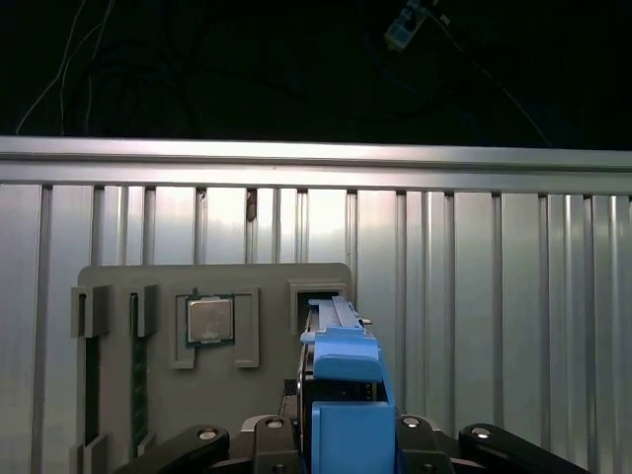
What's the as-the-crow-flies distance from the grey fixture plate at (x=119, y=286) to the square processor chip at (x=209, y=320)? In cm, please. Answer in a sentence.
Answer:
That's roughly 7 centimetres.
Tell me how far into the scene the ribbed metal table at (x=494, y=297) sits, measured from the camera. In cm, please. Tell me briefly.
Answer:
Close to 32 centimetres.
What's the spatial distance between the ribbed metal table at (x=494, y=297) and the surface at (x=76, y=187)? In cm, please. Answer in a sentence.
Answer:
That's roughly 34 centimetres.
